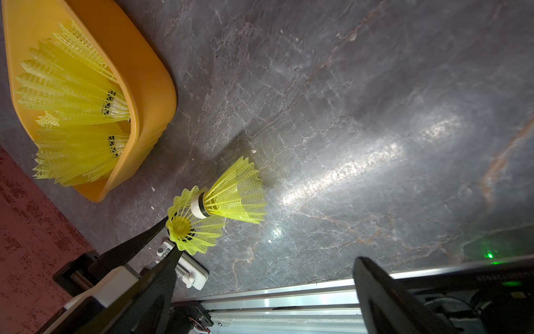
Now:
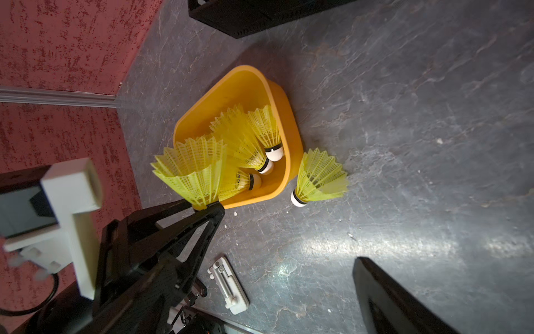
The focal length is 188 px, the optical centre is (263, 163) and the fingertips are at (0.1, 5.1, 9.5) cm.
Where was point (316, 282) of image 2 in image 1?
[248, 220]
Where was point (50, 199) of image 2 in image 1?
out of view
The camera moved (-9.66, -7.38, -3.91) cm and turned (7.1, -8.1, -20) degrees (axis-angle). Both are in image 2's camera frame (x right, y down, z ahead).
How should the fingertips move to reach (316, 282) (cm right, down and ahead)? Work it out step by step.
Same point in image 1: (248, 220)
Lens distortion: small
Corrected for the turn = (248, 220) rotated by (-7.1, 8.1, 20) degrees = (251, 241)
Parallax in x = 251 − 316 = -65 px
Pixels from centre = 251 − 263 = -12 px
Depth = (focal length × move right − pixels from centre × move ahead) / parallax = (188 × (-9.66) − (-12) × (-3.91)) / (-65) = (-1816.08 − 46.92) / (-65) = -1863 / (-65) = 28.7 cm
Right of the camera ≈ 8.1 cm
Down from the camera ≈ 17.0 cm
From the fingertips = (right, down, depth) − fingertips = (8.1, 17.0, 28.7) − (0.1, 5.1, 9.5) = (8.0, 11.9, 19.2) cm
Is that point where the fingertips would close? no
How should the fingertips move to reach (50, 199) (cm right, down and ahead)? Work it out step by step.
Same point in image 1: out of view, so can't triangulate
Estimated depth ≈ 11.4 cm
Right of the camera ≈ -13.0 cm
Down from the camera ≈ 2.0 cm
From the fingertips = (right, down, depth) − fingertips = (-13.0, 2.0, 11.4) − (0.1, 5.1, 9.5) = (-13.1, -3.1, 1.9) cm
Is that point where the fingertips would close? no
